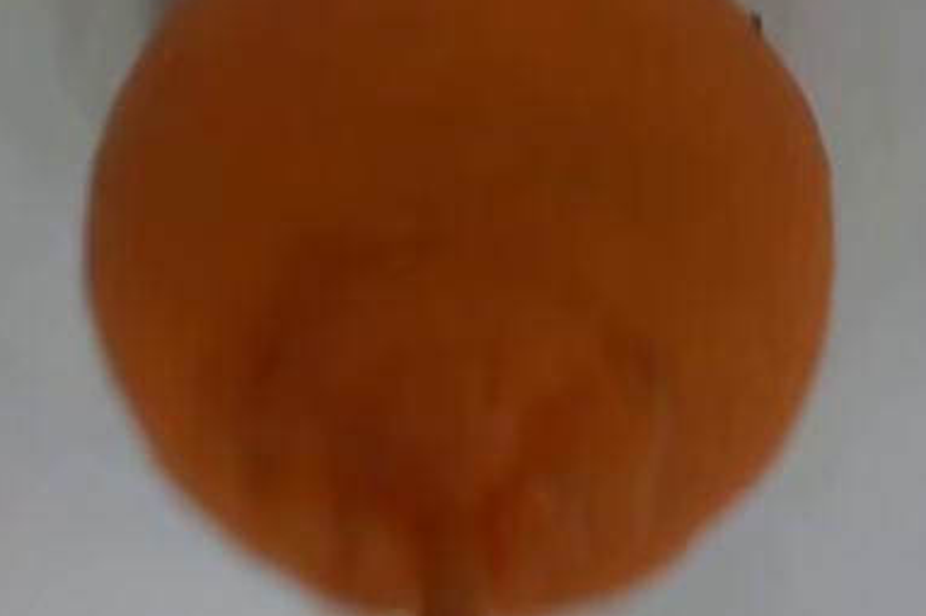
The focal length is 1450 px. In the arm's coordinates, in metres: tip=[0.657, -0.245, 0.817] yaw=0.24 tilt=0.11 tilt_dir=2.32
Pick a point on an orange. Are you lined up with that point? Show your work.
Orange: at (460, 237)
Going straight down, the gripper lands at: (430, 417)
Offset right in the image ~ 0.003 m
Offset up in the image ~ 0.013 m
Image right, in the arm's axes = (cos(yaw), sin(yaw)) = (cos(0.24), sin(0.24)) = (0.971, 0.238)
Image up, in the arm's axes = (-sin(yaw), cos(yaw)) = (-0.238, 0.971)
Move = offset right * image right + offset up * image up = 0.003 * (0.971, 0.238) + 0.013 * (-0.238, 0.971) = (0.000, 0.013) m
New position = tip + move = (0.657, -0.245) + (0.000, 0.013) = (0.657, -0.232) m
Length of the move = sqrt(0.000**2 + 0.013**2) = 0.013 m
Lined up (within 0.02 m)? 0.013 < 0.02, so yes
